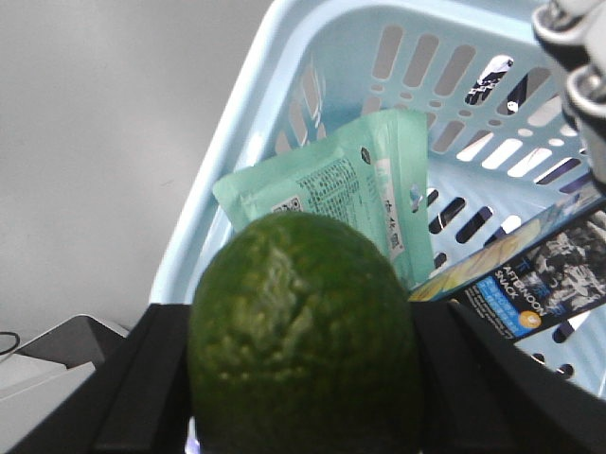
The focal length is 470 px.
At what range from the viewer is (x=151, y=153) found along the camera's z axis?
3.811 ft

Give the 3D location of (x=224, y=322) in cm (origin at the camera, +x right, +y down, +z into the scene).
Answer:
(-1.5, 2.1, 9.1)

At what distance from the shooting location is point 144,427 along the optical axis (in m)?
0.07

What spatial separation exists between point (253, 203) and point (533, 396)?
0.14 m

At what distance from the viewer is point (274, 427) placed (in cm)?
8.8

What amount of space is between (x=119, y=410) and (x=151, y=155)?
1149 millimetres

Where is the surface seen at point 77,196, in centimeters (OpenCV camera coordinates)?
(-53.1, -4.4, 111.2)

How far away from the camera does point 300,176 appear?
8.96 inches

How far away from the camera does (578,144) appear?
0.918 ft

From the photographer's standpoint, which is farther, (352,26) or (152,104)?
(152,104)

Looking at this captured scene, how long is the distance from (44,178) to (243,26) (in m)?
0.66

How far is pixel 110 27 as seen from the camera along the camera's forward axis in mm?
1271

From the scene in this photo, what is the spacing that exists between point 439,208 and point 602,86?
24.8 cm

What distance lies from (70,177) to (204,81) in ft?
1.34

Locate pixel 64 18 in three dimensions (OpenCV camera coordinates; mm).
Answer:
(-639, -530, 1270)

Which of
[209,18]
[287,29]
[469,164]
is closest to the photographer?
[287,29]

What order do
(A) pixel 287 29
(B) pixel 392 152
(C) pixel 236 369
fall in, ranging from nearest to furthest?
(C) pixel 236 369
(A) pixel 287 29
(B) pixel 392 152

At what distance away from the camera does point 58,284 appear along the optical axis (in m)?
1.04

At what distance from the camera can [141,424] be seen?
7.5cm

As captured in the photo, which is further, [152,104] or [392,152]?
[152,104]

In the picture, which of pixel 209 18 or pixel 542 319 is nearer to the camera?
pixel 542 319

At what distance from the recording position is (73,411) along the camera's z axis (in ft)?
0.25

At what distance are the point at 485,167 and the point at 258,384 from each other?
297 mm
